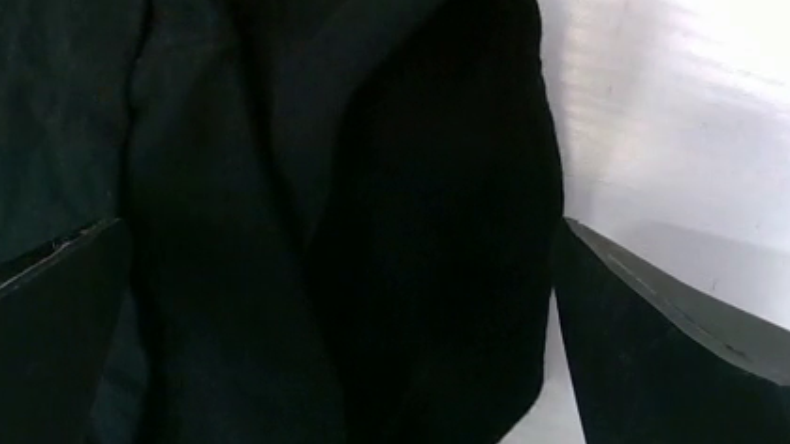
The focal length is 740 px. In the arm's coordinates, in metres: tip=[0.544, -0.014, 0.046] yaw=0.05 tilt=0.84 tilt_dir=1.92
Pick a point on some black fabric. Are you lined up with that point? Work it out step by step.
Black fabric: at (36, 34)
Spot straight below the gripper: (338, 239)
Offset right in the image ≈ -0.059 m
Offset up in the image ≈ 0.041 m
Image right, in the arm's axes = (cos(yaw), sin(yaw)) = (cos(0.05), sin(0.05)) = (0.999, 0.050)
Image up, in the arm's axes = (-sin(yaw), cos(yaw)) = (-0.050, 0.999)
Move = offset right × image right + offset up × image up = -0.059 × (0.999, 0.050) + 0.041 × (-0.050, 0.999) = (-0.061, 0.038) m
Target = tip + move = (0.544, -0.014) + (-0.061, 0.038) = (0.483, 0.024) m
Distance to move = √((-0.061)² + 0.038²) = 0.072 m
Lined up (within 0.02 m)? 0.072 ≥ 0.02, so no
